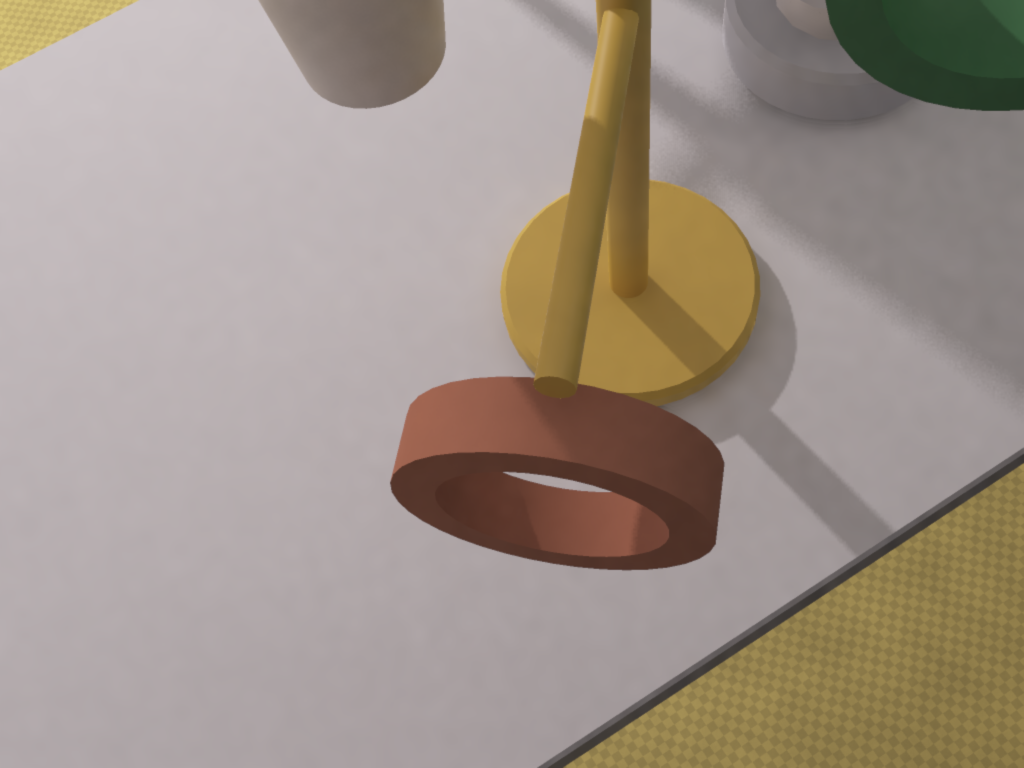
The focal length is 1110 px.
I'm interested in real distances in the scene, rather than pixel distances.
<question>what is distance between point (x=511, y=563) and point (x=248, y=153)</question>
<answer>11.0 inches</answer>
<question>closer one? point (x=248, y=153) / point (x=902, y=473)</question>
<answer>Point (x=902, y=473)</answer>
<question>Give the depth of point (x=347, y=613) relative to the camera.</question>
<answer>19.6 inches</answer>
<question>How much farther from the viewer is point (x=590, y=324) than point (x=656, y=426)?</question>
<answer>8.3 inches</answer>
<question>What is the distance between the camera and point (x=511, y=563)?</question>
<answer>19.7 inches</answer>
